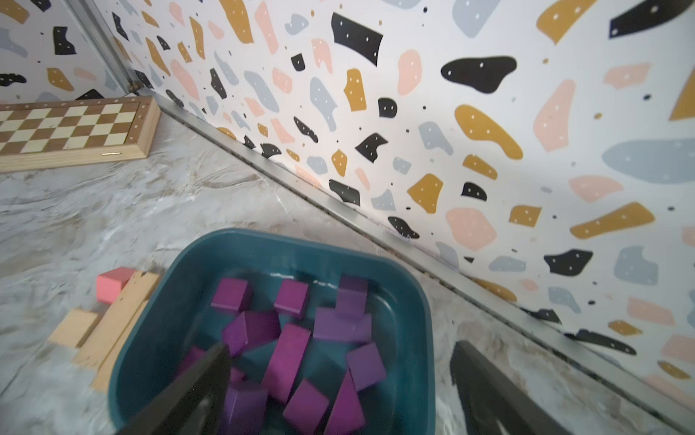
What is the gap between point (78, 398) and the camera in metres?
0.22

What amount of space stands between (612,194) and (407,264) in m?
0.20

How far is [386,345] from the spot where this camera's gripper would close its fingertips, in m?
0.19

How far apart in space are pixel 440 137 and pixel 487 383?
20.9cm

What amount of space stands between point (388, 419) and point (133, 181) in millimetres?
437

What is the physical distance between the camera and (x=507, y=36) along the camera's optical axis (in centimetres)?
16.7

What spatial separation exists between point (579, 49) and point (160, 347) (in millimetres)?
374

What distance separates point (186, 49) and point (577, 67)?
0.46m

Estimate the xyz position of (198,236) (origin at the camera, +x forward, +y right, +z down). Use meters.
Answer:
(0.318, -0.187, 0.026)

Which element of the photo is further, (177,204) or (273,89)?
(177,204)

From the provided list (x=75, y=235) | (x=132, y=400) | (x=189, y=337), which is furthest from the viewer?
(x=75, y=235)

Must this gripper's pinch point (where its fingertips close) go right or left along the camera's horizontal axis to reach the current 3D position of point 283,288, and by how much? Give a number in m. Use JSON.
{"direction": "left", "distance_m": 0.063}

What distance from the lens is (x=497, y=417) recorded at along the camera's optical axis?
0.231ft

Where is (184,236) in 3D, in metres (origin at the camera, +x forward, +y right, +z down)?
(0.316, -0.205, 0.026)

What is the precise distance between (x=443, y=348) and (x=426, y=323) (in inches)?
2.96

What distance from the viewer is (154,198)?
0.35 meters

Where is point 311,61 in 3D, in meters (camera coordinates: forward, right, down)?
(0.264, -0.034, -0.155)

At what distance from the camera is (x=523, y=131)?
0.644 feet

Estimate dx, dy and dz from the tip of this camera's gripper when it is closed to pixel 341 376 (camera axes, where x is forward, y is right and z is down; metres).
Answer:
(0.147, -0.002, 0.098)

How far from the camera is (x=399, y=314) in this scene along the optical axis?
0.883 feet

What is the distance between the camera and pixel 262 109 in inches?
14.13

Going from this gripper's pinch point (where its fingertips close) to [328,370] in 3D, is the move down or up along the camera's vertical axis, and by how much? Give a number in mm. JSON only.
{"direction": "down", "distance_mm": 93}

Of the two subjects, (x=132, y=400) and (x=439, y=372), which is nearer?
(x=132, y=400)

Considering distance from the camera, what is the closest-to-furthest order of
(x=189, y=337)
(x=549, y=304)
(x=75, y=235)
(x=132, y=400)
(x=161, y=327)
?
(x=132, y=400)
(x=161, y=327)
(x=189, y=337)
(x=549, y=304)
(x=75, y=235)

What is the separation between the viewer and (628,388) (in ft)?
0.89

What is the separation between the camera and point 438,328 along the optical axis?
0.28 m

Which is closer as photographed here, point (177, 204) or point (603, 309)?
point (603, 309)
